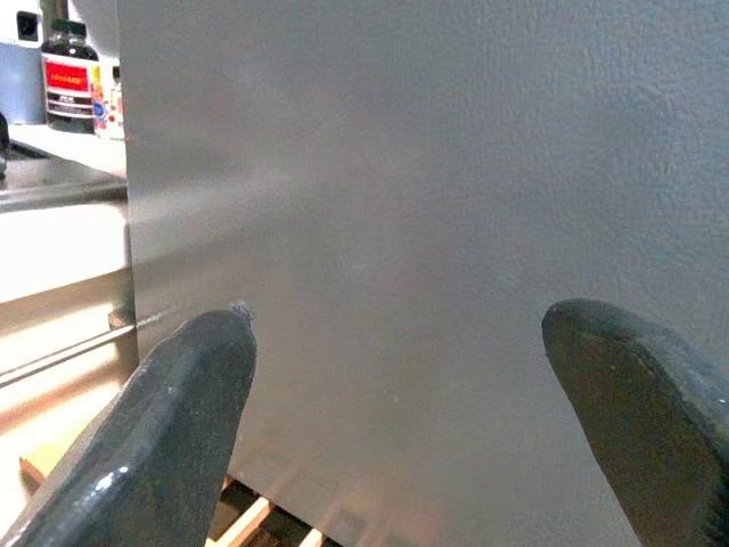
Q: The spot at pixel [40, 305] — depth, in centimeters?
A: 32.7 cm.
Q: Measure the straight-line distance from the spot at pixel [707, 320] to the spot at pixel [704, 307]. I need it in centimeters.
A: 0.6 cm.
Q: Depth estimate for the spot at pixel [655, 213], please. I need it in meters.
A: 0.170 m.
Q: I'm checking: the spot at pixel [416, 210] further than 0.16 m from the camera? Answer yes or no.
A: Yes.
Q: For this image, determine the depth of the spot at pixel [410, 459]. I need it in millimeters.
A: 264 mm.
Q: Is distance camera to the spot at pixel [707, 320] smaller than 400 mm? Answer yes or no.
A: Yes.
